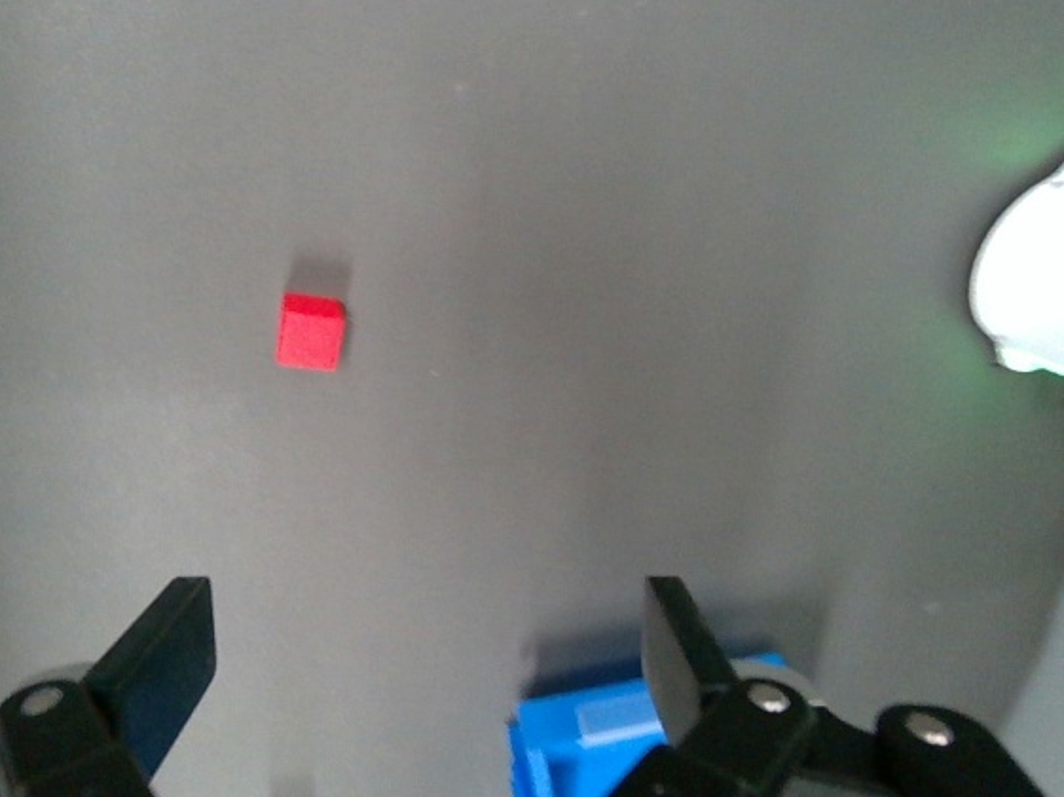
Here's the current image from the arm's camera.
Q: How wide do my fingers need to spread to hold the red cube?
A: 39 millimetres
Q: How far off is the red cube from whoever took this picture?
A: 447 millimetres
